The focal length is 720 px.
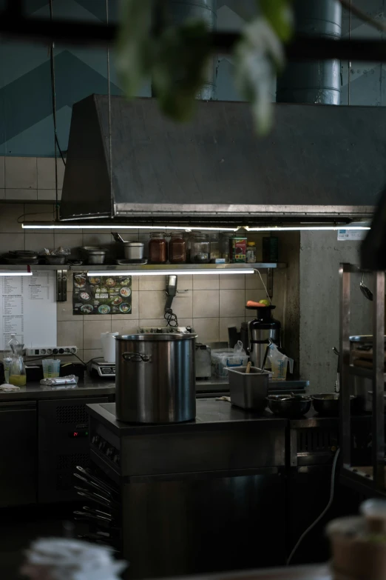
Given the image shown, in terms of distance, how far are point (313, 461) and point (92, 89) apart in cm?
366

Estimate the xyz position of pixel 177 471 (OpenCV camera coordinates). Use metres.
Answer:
(-0.07, 0.88, 3.51)

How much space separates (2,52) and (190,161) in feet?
9.44

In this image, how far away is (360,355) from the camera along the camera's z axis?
10.1ft

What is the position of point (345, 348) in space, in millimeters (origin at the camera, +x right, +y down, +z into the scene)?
(666, 255, 3146)

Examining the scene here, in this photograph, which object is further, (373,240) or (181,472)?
(181,472)

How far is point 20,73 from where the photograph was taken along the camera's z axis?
579 centimetres

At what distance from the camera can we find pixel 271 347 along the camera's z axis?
18.8 ft

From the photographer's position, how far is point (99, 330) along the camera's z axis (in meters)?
6.09

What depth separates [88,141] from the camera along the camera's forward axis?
3.78 metres

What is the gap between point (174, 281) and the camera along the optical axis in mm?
6133

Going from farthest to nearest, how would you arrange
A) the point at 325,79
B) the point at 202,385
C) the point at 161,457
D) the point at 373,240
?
the point at 202,385 > the point at 325,79 > the point at 161,457 > the point at 373,240

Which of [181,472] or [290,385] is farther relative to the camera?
[290,385]

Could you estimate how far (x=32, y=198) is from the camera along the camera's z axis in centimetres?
545

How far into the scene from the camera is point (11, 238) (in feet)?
19.3

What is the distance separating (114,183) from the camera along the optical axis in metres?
3.44

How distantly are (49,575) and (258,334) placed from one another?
4928 millimetres

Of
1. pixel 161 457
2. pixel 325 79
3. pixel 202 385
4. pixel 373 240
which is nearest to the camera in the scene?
pixel 373 240

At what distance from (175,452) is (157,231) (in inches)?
115

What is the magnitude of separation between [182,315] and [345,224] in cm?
223

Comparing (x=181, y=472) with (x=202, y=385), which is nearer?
(x=181, y=472)

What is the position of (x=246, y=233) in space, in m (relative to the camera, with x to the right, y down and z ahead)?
(0.48, -0.50, 6.42)

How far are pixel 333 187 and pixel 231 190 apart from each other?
587 millimetres
